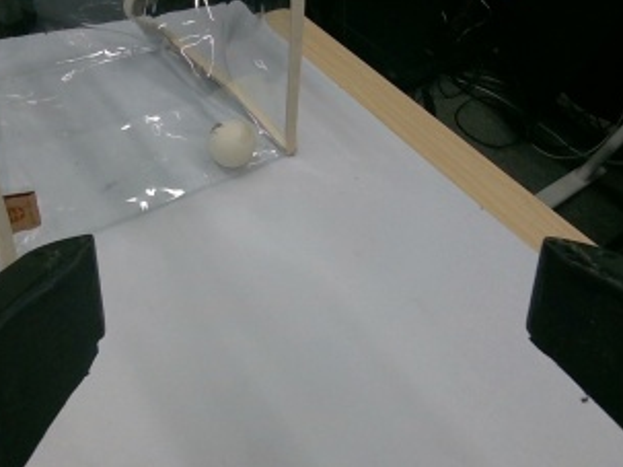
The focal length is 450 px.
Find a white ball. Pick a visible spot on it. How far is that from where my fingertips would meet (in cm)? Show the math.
Where the fingertips would meet: pixel (312, 249), depth ~ 11.2 cm
White ball: pixel (233, 142), depth ~ 35.9 cm
Forward = object depth - fingertip depth = 35.9 - 11.2 = 24.7 cm
Right of the fingertips ~ -4.4 cm
Down from the fingertips ~ -7.1 cm
Total distance = sqrt(forward**2 + right**2 + down**2) = sqrt(24.7**2 + (-4.4)**2 + (-7.1)**2) = 26.1 cm
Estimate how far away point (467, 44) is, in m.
1.746
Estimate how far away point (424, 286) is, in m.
0.339
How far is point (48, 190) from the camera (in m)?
0.338
